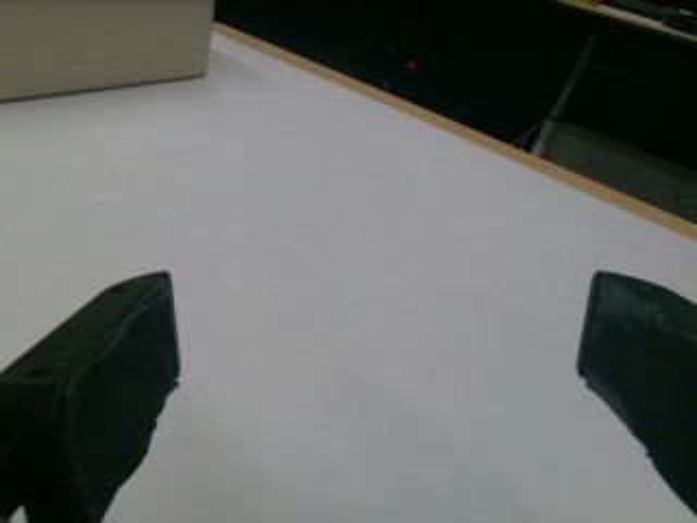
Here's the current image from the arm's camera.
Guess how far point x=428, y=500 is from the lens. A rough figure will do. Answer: Roughly 0.17 meters from the viewpoint.
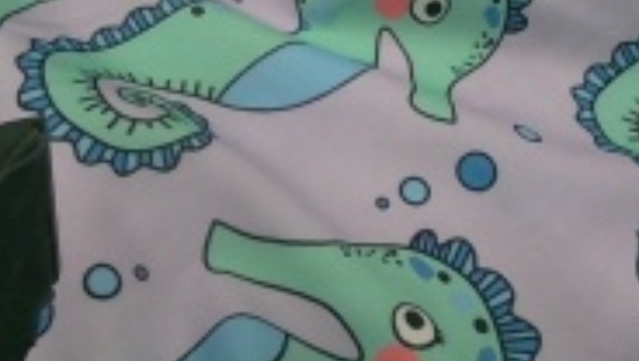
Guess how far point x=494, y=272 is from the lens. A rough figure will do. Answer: Roughly 0.14 meters from the viewpoint.
